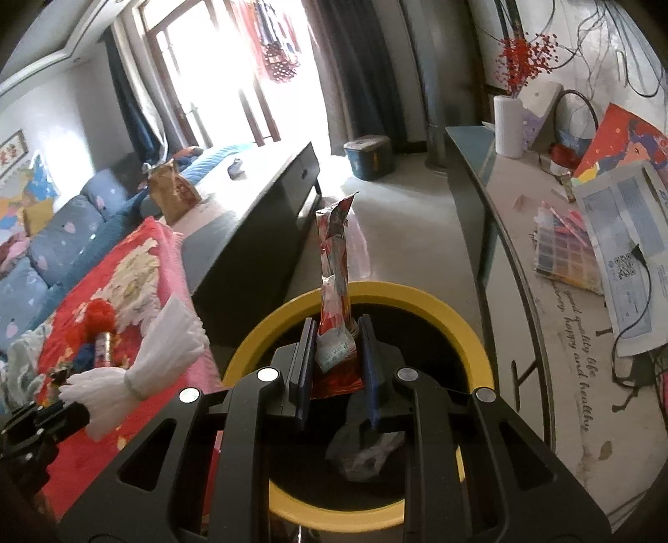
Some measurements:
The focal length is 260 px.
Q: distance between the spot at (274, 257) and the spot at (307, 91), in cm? 221.0
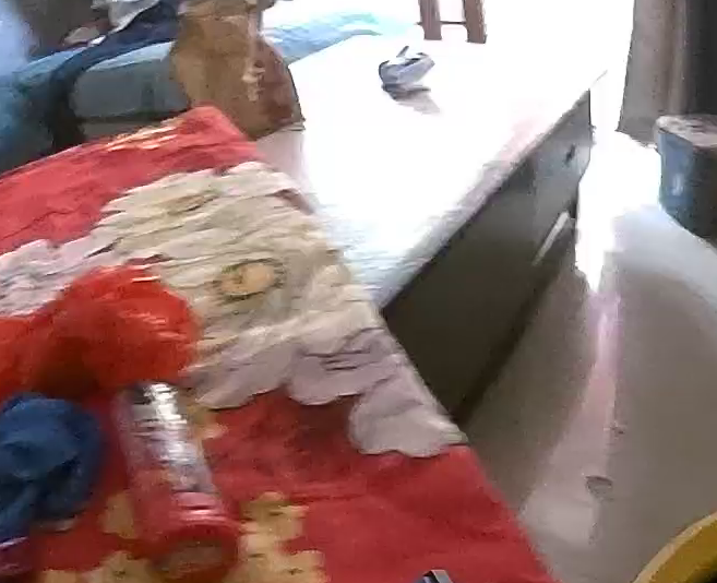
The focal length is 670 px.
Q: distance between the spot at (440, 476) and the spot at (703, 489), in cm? 89.7
